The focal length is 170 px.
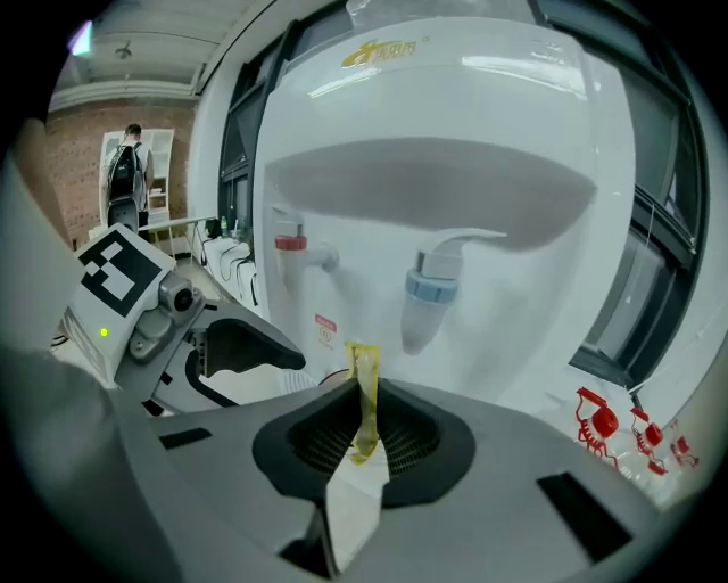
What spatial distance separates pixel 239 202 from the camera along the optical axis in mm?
1472

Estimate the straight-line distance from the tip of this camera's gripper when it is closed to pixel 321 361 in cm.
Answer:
14.0

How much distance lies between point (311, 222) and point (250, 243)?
4.744ft

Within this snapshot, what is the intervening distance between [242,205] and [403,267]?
205.8 centimetres

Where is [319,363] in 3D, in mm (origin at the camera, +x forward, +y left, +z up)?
(234, 67, -101)

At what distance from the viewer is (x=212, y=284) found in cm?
142.1

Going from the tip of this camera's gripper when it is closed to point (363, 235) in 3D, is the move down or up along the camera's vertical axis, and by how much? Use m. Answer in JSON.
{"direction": "up", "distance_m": 0.101}

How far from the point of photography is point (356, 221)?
0.136m

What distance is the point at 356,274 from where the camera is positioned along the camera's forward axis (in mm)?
154

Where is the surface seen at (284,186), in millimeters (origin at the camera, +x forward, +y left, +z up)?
(139, 77, 102)

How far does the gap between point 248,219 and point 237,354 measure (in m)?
1.594

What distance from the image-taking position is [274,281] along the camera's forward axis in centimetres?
19.5

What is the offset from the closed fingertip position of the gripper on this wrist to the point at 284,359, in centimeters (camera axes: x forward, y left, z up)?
(6.1, 7.9, -1.7)

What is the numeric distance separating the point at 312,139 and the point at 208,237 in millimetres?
2379

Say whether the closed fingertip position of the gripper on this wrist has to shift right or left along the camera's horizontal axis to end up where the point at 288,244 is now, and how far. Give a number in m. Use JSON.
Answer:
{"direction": "left", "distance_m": 0.050}

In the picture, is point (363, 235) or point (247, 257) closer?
point (363, 235)

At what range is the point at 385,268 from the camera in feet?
0.443

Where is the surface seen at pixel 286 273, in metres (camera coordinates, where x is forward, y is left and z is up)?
(0.132, 0.065, 0.016)

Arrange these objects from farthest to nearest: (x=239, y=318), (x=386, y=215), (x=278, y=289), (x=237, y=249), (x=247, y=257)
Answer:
1. (x=237, y=249)
2. (x=247, y=257)
3. (x=278, y=289)
4. (x=239, y=318)
5. (x=386, y=215)

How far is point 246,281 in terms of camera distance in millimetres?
949

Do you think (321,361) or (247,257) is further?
(247,257)

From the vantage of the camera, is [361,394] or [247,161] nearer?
[361,394]

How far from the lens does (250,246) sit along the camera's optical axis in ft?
4.064

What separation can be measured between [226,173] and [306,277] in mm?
2284

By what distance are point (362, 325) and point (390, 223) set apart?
0.097m

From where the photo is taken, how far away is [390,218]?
0.118 m

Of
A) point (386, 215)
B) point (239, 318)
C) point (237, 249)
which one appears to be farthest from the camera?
point (237, 249)
